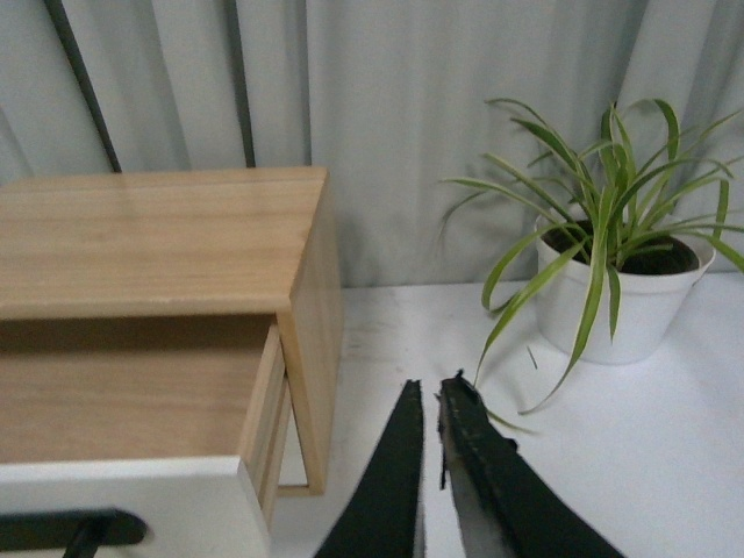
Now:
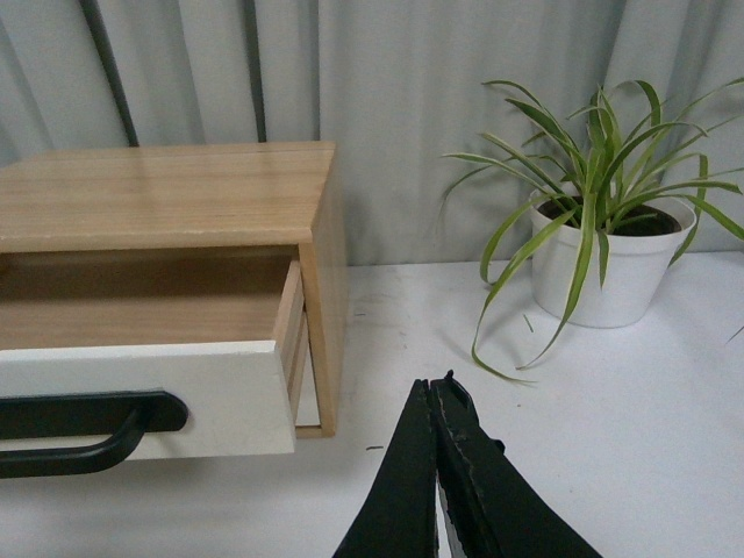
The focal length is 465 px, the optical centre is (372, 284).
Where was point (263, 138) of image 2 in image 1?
[250, 161]
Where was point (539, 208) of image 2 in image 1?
[546, 235]
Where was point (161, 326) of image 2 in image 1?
[133, 388]
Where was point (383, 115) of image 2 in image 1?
[378, 136]
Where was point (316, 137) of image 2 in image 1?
[307, 160]
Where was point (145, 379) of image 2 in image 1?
[94, 498]
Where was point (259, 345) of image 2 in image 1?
[222, 464]
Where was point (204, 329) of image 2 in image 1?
[178, 394]
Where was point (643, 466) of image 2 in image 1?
[655, 534]
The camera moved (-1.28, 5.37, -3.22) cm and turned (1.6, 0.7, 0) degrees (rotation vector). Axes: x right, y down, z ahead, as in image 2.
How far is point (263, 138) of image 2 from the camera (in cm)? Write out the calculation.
Same point in image 1: (250, 161)
Lens distortion: small
Without the rotation = (250, 161) rotated by (-1.6, -0.7, 0) degrees = (245, 174)
Disparity in y = 174 - 138 = 36 px
Pixels from centre = 174 - 284 = -110 px
Depth = (focal length × move down - pixels from centre × move ahead) / disparity = (465 × 5.37 - (-110) × (-3.22)) / 36 = (2497.05 - 354.2) / 36 = 2142.85 / 36 = 59.5 cm
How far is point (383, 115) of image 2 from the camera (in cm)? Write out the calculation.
Same point in image 1: (378, 136)
Lens distortion: small
Without the rotation = (378, 136) rotated by (-1.6, -0.7, 0) degrees = (372, 150)
Disparity in y = 150 - 115 = 35 px
Pixels from centre = 150 - 284 = -134 px
Depth = (focal length × move down - pixels from centre × move ahead) / disparity = (465 × 5.37 - (-134) × (-3.22)) / 35 = (2497.05 - 431.48) / 35 = 2065.57 / 35 = 59.0 cm
